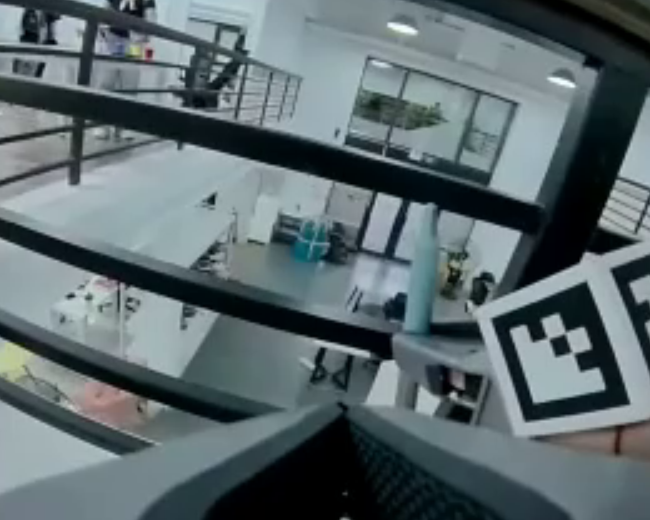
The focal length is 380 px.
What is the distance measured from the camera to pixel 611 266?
0.432 feet

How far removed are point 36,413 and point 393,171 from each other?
700 mm

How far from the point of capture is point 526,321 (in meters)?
0.155

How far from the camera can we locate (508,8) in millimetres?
255

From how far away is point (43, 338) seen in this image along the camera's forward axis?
47.5 centimetres

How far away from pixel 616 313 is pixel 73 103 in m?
0.464

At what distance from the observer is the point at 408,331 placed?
284 millimetres

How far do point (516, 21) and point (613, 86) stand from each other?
115 millimetres

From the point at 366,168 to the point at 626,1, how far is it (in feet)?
0.943

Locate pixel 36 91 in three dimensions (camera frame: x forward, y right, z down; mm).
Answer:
(323, -314, -174)

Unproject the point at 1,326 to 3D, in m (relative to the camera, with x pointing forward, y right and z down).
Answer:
(0.468, -0.484, 0.111)

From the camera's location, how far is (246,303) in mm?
402

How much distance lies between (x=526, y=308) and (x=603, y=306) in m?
0.033

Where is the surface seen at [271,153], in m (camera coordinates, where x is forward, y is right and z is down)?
(0.338, -0.050, -0.099)

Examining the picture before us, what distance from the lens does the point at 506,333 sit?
16.3 centimetres

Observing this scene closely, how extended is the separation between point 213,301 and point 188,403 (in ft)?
0.584

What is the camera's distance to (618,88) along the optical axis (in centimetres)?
27.3

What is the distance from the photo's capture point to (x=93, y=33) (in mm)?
1412
